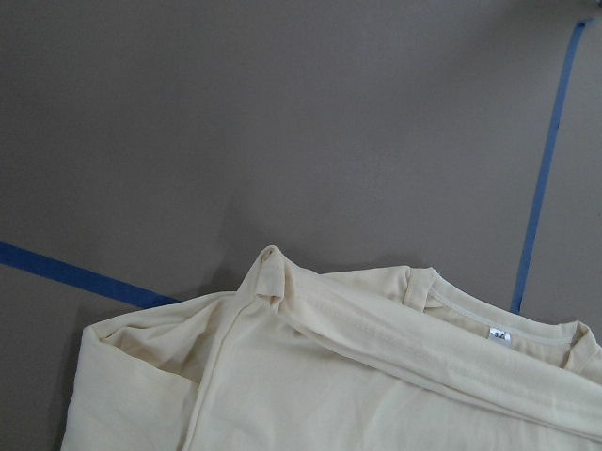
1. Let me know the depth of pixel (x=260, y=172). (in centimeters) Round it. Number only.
27
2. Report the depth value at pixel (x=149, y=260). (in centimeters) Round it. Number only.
24
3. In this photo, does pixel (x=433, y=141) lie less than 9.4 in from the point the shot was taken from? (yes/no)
no
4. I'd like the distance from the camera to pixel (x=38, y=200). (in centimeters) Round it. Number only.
22
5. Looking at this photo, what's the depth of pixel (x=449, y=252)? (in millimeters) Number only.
318
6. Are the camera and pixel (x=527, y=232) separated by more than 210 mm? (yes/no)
yes
